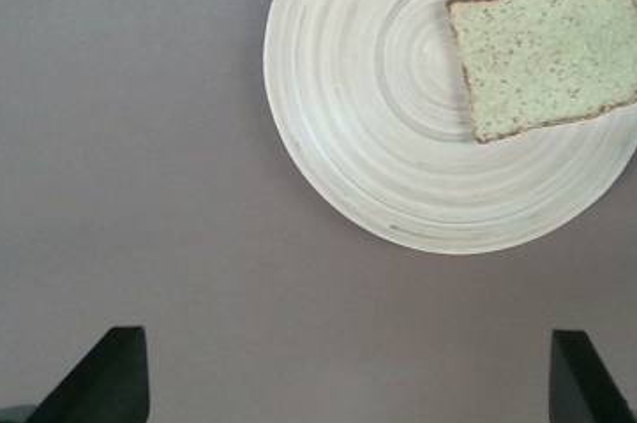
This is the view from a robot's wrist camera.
Does the round beige wooden plate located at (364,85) lie closer than 0.9m to the tips of the claw? Reply YES or NO. YES
